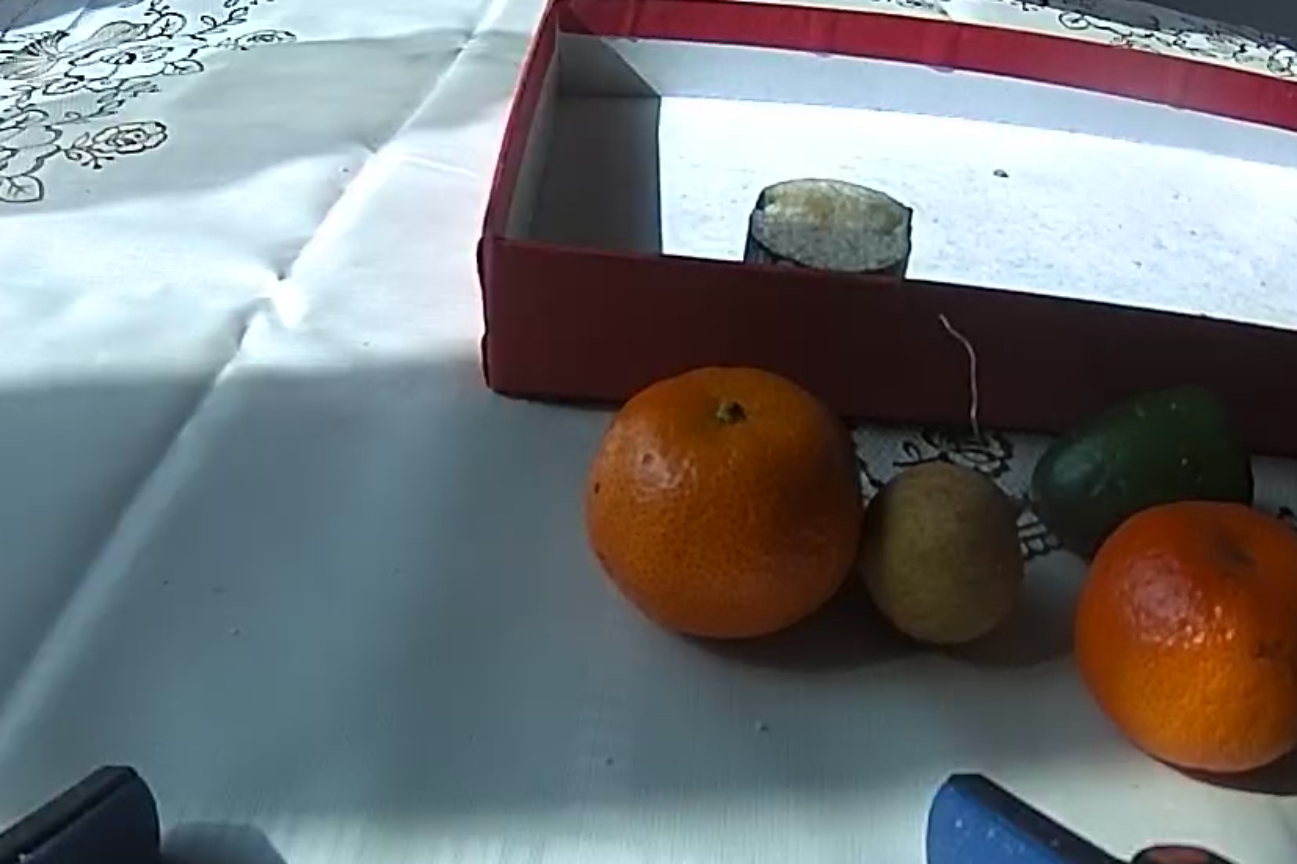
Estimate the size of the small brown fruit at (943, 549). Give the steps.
True size ~ 2.8 cm
Edges: (926, 641), (959, 465)
Size in the image = sqrt((959 - 926)**2 + (641 - 465)**2) = 179 px
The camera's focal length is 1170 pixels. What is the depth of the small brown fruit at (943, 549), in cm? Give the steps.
Depth = focal length * true size / size in the image = 1170 * 2.8 / 179 = 18.3 cm
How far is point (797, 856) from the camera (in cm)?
15.3
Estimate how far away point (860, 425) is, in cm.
23.4
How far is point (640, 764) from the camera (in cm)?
16.6
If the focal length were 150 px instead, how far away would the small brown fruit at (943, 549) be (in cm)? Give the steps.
Depth = focal length * true size / size in the image = 150 * 2.8 / 179 = 2.3 cm
